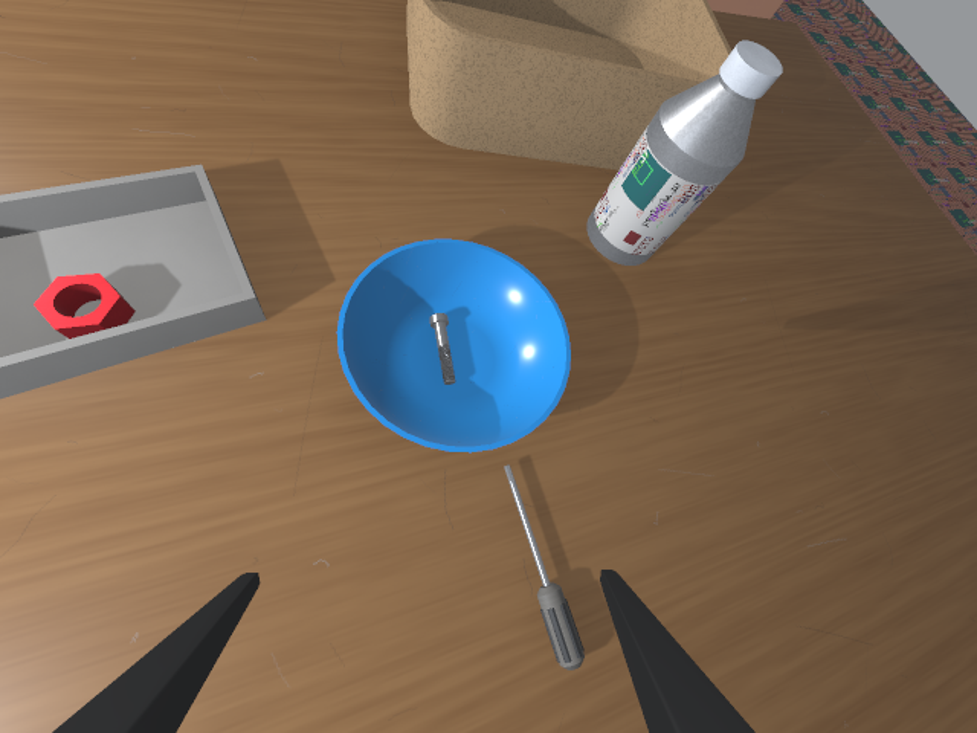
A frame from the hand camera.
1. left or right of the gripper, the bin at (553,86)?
right
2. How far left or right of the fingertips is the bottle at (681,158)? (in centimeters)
right: 14.2 cm
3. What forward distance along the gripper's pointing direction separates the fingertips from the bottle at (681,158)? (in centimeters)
20.6 cm
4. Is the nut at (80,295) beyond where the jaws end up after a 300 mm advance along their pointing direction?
nope
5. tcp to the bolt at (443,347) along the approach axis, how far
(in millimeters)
183 mm
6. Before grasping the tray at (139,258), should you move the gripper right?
nope
